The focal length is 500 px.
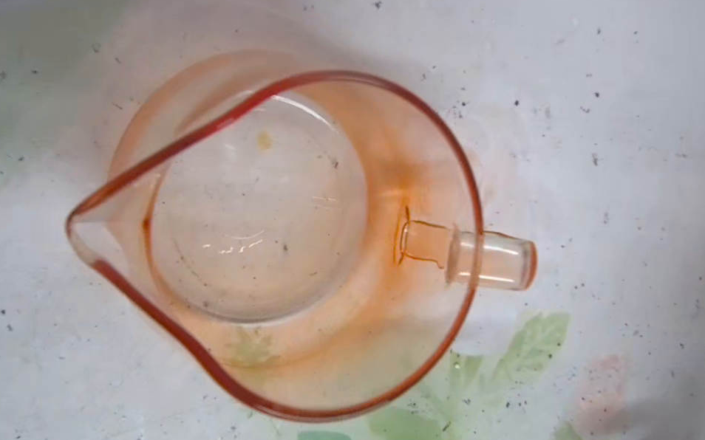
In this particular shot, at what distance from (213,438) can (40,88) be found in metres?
0.13

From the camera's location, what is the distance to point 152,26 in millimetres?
172

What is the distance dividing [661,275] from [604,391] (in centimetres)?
7.2

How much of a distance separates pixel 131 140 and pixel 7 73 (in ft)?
0.13

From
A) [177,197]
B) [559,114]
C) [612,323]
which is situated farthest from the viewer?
[612,323]

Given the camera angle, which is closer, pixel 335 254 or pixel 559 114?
pixel 335 254

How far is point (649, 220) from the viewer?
27.7 centimetres

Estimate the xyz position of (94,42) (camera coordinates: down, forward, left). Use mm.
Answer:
(-54, 166, 84)

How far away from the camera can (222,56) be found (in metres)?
0.18

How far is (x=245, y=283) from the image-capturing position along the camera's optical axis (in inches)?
7.56

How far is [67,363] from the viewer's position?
0.568 feet

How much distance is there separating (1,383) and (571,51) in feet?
0.88

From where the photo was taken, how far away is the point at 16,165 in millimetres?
161

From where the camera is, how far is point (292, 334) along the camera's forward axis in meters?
0.20

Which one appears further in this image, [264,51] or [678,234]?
[678,234]

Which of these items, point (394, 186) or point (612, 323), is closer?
point (394, 186)

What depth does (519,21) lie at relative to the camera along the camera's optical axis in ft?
0.75

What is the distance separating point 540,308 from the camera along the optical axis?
25.3 cm

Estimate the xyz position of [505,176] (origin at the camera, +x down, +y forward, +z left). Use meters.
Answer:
(-0.020, 0.235, -0.073)

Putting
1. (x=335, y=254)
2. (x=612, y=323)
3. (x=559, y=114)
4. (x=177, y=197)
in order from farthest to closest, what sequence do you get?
(x=612, y=323) > (x=559, y=114) > (x=335, y=254) > (x=177, y=197)

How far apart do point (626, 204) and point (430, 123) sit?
0.13 m

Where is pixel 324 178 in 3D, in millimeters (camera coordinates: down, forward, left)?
(-16, 200, 11)

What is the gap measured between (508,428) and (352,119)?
168 mm
